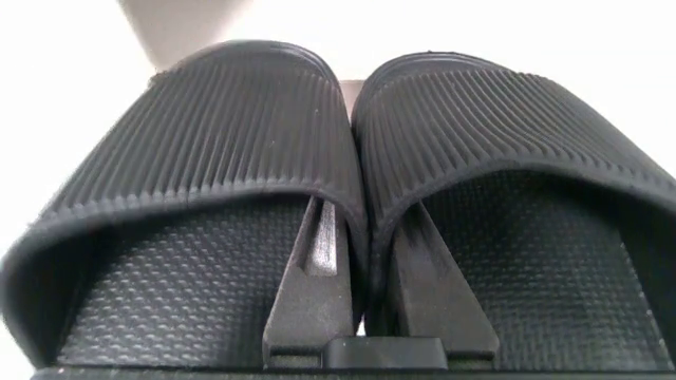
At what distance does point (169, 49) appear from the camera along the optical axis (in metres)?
0.332

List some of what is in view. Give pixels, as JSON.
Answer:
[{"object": "black slippers", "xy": [243, 137]}]
